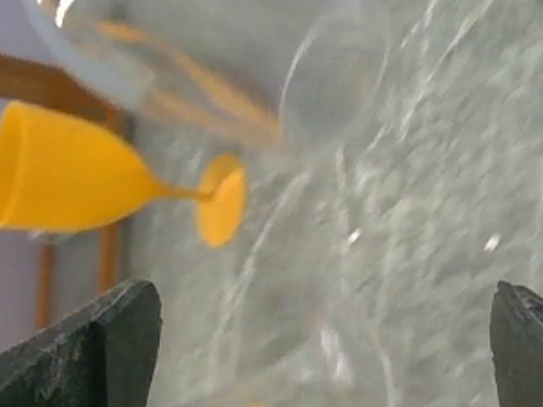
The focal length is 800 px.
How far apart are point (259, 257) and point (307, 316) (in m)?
0.075

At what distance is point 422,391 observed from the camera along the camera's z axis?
1.388ft

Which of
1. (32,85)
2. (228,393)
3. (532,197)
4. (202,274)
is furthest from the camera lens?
(32,85)

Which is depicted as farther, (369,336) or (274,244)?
(274,244)

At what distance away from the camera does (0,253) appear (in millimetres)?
890

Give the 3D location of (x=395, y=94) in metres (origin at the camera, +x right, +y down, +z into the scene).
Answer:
(0.076, -0.066, 0.477)

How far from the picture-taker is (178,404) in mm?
651

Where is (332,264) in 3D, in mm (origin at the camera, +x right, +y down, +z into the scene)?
(40, 39, 504)

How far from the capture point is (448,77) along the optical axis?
0.440 meters

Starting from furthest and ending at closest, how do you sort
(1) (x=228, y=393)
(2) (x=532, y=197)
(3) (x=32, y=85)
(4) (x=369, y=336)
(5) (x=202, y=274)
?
(3) (x=32, y=85) > (5) (x=202, y=274) > (1) (x=228, y=393) > (4) (x=369, y=336) > (2) (x=532, y=197)

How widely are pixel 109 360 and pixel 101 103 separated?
702mm

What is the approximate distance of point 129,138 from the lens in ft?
2.657

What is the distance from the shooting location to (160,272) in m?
0.710

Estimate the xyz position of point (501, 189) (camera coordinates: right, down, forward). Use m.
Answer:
(0.117, -0.007, 0.395)

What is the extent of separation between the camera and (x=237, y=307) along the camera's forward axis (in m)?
0.595

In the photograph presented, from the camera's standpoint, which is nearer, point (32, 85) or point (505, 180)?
point (505, 180)

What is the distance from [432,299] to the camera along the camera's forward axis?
0.427 m

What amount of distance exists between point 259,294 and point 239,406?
8.1 cm

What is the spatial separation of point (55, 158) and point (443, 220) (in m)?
0.254

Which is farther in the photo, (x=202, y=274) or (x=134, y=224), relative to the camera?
(x=134, y=224)

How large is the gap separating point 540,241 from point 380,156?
0.134 meters

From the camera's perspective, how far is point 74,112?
0.803m

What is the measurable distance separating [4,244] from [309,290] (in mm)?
485
